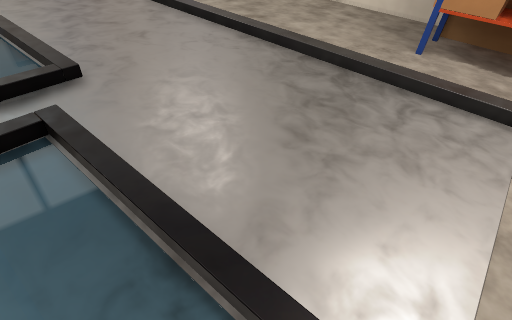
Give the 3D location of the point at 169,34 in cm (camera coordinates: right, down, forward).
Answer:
(-24.8, -36.0, 85.7)

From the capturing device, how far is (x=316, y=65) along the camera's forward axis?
2.463 ft

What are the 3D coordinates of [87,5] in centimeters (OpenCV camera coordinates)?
(-57.7, -52.9, 102.3)

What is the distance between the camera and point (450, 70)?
2961 millimetres

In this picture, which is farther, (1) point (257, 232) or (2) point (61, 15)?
(2) point (61, 15)

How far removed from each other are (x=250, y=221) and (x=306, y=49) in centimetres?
57.4

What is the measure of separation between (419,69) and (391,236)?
122.16 inches

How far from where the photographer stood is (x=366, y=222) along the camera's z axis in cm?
38.3

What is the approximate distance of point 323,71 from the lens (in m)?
0.726

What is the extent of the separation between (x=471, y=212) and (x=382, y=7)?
4.954 m

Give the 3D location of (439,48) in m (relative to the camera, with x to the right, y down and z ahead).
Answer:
(2.110, -1.282, 3.433)

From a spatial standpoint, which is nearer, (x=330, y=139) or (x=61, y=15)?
(x=330, y=139)

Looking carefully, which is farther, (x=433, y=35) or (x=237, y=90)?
(x=433, y=35)

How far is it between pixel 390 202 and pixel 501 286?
1.272 meters

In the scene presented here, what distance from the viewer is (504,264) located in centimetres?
132.6

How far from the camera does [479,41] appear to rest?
3.389 metres

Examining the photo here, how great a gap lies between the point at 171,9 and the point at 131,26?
216 millimetres

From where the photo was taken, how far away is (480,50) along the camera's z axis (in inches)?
136.36

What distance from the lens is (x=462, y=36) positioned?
3467 millimetres

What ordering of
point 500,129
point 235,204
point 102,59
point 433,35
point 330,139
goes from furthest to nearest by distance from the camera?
1. point 433,35
2. point 102,59
3. point 500,129
4. point 330,139
5. point 235,204

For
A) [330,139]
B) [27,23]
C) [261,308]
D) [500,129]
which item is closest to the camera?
[261,308]

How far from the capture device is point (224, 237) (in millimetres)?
353

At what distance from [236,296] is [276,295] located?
0.037 m
